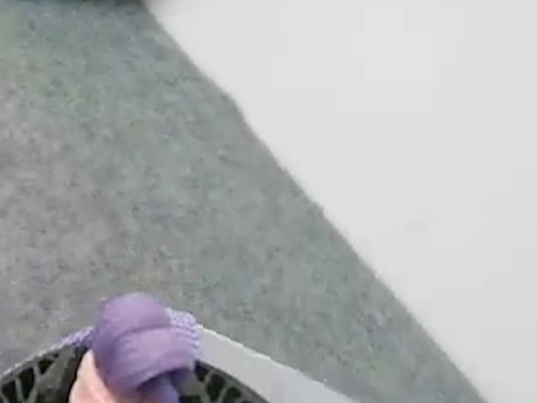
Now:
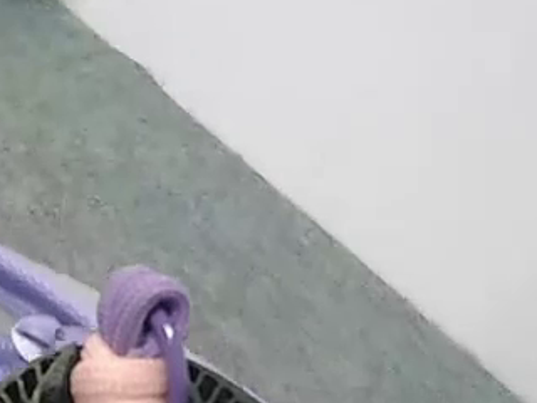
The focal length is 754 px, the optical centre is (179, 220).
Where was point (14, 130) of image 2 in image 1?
[84, 163]
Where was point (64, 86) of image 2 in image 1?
[144, 115]
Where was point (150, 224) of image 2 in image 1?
[212, 281]
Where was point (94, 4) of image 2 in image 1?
[189, 24]
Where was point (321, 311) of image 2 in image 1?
[385, 399]
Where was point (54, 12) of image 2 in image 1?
[147, 30]
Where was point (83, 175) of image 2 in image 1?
[149, 220]
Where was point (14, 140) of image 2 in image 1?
[82, 174]
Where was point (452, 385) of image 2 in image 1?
out of view
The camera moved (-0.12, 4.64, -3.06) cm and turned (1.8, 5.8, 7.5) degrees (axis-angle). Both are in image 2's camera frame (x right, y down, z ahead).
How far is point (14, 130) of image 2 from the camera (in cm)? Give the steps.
Match in image 1: (84, 163)
Lens distortion: small
Without the rotation = (84, 163) rotated by (-1.8, -5.8, -7.5) degrees = (0, 204)
Disparity in y = 204 - 130 = 74 px
Pixels from centre = 204 - 220 = -16 px
Depth = (focal length * move down - pixels from centre * move ahead) / disparity = (754 * 4.64 - (-16) * (-3.06)) / 74 = (3498.56 - 48.96) / 74 = 3449.6 / 74 = 46.6 cm
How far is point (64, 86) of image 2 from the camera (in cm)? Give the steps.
Match in image 1: (144, 115)
Lens distortion: small
Without the rotation = (144, 115) rotated by (-1.8, -5.8, -7.5) degrees = (55, 149)
Disparity in y = 149 - 86 = 63 px
Pixels from centre = 149 - 220 = -71 px
Depth = (focal length * move down - pixels from centre * move ahead) / disparity = (754 * 4.64 - (-71) * (-3.06)) / 63 = (3498.56 - 217.26) / 63 = 3281.3 / 63 = 52.1 cm
